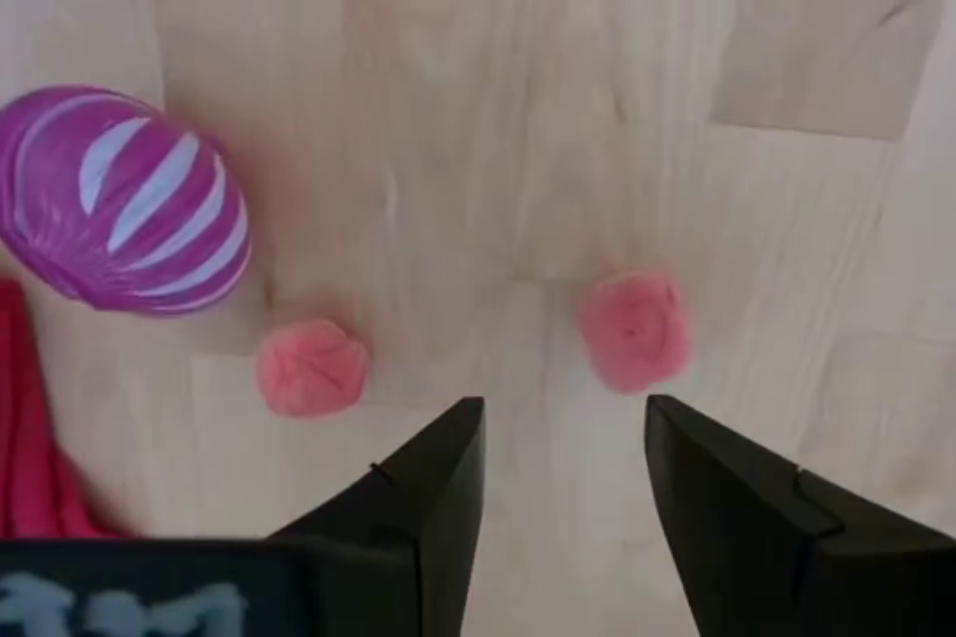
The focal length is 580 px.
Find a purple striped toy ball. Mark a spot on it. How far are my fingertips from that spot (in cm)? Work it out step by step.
Where the fingertips would meet: pixel (564, 418), depth ≈ 10.9 cm
Purple striped toy ball: pixel (107, 186), depth ≈ 10.9 cm
Ahead = object depth − fingertip depth = 10.9 − 10.9 = 0.0 cm
Right of the fingertips ≈ -8.7 cm
Down from the fingertips ≈ -4.4 cm
Straight-line distance = √(ahead² + right² + down²) = √(0.0² + (-8.7)² + (-4.4)²) = 9.7 cm
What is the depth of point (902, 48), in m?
0.136
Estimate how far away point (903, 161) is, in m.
0.145
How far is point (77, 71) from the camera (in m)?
0.145
